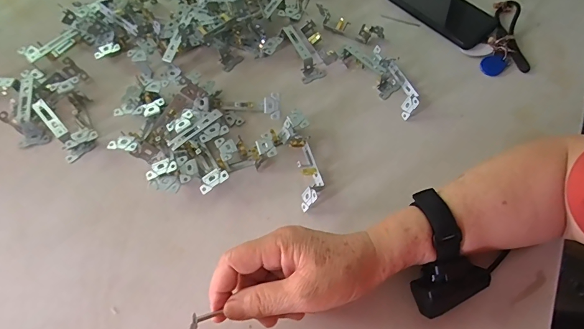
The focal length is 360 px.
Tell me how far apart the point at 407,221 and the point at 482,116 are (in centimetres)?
22.1

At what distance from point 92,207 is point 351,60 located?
360mm

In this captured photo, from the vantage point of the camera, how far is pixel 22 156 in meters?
0.48

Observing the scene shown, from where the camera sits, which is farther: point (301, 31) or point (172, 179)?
point (301, 31)

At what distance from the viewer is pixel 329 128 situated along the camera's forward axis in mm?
453

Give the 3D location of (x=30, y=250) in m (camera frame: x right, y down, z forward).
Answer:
(-0.268, 0.090, 0.421)

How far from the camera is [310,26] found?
1.722 ft

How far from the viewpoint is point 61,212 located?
0.44 metres

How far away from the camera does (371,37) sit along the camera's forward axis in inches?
20.54

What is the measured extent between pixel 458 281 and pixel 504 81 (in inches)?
11.91

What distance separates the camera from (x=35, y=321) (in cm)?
38.3

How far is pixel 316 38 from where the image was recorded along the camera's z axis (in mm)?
514

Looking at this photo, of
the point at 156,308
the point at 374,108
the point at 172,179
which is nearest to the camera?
the point at 156,308

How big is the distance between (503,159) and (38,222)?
0.49 meters

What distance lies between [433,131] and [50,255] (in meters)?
0.45

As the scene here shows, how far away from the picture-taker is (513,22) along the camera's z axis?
1.664 ft

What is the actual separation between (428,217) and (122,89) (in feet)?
1.38

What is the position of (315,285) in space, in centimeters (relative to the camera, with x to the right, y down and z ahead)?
(2.0, 9.3, 27.9)

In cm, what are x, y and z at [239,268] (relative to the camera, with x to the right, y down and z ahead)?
(-3.9, 8.3, 29.8)

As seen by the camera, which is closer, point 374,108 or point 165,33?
point 374,108

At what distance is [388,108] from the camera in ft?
1.50

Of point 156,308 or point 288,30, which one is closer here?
point 156,308

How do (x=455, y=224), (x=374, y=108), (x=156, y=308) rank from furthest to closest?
(x=374, y=108) → (x=156, y=308) → (x=455, y=224)
